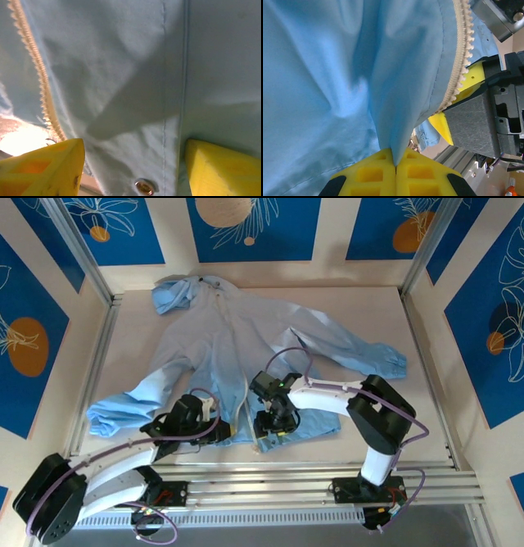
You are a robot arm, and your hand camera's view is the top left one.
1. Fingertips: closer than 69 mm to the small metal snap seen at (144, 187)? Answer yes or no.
yes
